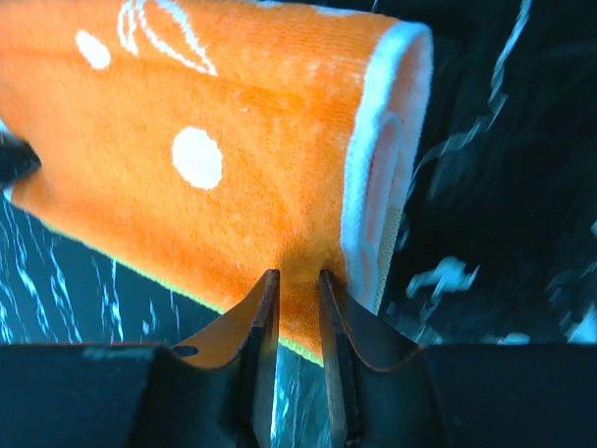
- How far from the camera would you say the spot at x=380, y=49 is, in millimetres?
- 98 millimetres
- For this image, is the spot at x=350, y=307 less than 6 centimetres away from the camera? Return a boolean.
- false
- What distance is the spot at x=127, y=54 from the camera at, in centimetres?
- 15.5 centimetres
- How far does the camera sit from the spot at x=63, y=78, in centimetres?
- 18.9 centimetres
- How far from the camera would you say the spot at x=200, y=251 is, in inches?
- 6.7 inches
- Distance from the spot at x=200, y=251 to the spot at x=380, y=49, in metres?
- 0.111 metres
